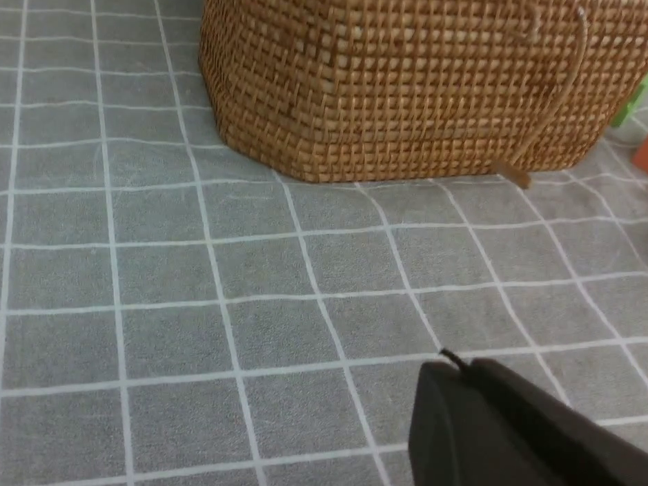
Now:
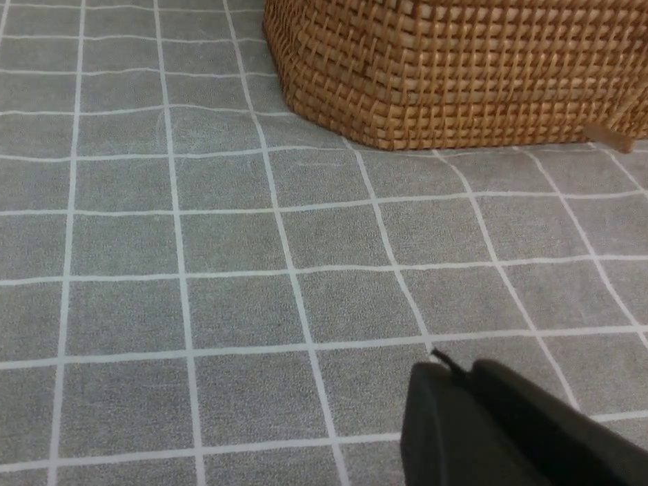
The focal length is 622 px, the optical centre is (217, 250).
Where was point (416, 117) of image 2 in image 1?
[338, 153]
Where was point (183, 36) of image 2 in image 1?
[122, 69]
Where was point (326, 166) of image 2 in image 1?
[256, 198]
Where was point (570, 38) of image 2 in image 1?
[474, 84]
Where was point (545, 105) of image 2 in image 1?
[456, 142]
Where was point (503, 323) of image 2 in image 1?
[414, 347]
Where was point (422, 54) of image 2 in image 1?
[341, 99]
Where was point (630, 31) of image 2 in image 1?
[527, 78]
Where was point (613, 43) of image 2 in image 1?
[513, 89]
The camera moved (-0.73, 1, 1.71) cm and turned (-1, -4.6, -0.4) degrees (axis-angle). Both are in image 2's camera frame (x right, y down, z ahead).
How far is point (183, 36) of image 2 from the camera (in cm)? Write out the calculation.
In image 1: (122, 69)
Lens distortion: small
Corrected for the turn = (122, 69) rotated by (1, 4.6, 0.4) degrees = (174, 58)
Parallax in y = 58 − 36 = 22 px
Pixels from centre = 58 − 250 = -192 px
Depth = (focal length × move down − pixels from centre × move ahead) ÷ parallax = (622 × 1 − (-192) × 1.71) ÷ 22 = (622 − (-328.32)) ÷ 22 = 950.32 ÷ 22 = 43.2 cm
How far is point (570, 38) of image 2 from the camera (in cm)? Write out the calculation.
In image 1: (474, 84)
Lens distortion: small
Corrected for the turn = (474, 84) rotated by (1, 4.6, 0.4) degrees = (537, 68)
Parallax in x = 537 − 570 = -33 px
Pixels from centre = 537 − 217 = 320 px
Depth = (focal length × move right − pixels from centre × move ahead) ÷ parallax = (622 × (-0.73) − 320 × 1.71) ÷ (-33) = (-454.06 − 547.2) ÷ (-33) = -1001.26 ÷ (-33) = 30.3 cm
